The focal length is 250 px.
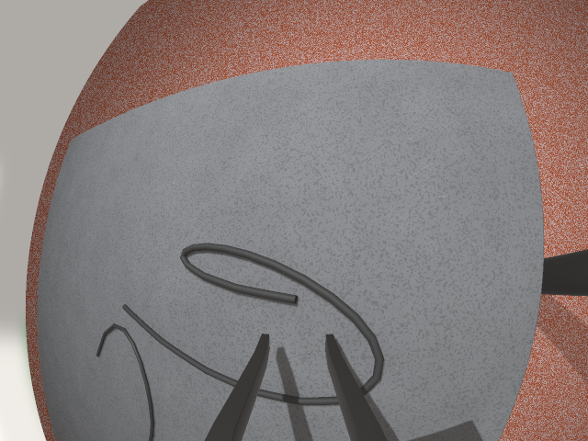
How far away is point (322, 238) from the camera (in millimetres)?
184

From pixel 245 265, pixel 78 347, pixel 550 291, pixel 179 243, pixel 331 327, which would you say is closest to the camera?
pixel 331 327

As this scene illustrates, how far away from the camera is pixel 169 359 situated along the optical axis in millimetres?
208

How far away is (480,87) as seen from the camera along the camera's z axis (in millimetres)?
161

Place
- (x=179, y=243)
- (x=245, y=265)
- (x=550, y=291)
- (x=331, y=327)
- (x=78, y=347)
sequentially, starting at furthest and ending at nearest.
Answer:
(x=550, y=291), (x=78, y=347), (x=179, y=243), (x=245, y=265), (x=331, y=327)

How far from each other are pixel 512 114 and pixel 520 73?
1.18m

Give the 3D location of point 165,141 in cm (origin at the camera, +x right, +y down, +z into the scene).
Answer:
(-16.2, -10.1, 28.1)

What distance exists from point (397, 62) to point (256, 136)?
6.10 inches

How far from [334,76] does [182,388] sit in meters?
0.34

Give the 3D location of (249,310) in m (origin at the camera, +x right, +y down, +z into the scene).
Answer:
(-0.036, 0.072, 0.191)

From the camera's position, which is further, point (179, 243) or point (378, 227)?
point (179, 243)

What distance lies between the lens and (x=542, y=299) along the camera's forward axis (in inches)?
20.89

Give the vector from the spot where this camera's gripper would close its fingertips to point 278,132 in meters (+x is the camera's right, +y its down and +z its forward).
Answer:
(-0.016, -0.162, 0.062)

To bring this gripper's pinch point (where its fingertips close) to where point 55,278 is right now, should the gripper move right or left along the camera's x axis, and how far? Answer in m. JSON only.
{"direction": "left", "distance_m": 0.508}

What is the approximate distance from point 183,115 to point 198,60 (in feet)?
5.31

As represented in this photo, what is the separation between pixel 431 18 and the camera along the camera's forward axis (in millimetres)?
901

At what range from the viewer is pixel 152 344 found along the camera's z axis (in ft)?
0.72

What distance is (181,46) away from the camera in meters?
1.63

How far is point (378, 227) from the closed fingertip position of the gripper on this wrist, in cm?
9.7

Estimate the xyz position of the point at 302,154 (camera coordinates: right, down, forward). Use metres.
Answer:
(0.007, -0.055, 0.206)

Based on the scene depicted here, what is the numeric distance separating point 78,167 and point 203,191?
1.381 feet

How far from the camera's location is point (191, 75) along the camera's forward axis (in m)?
1.41

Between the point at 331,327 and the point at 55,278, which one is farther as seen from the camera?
the point at 55,278

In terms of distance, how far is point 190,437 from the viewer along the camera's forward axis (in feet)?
0.59

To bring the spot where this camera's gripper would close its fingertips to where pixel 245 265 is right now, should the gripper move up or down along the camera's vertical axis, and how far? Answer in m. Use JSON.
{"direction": "up", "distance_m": 0.046}

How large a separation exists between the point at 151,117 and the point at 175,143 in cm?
10.1

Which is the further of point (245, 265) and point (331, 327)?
point (245, 265)
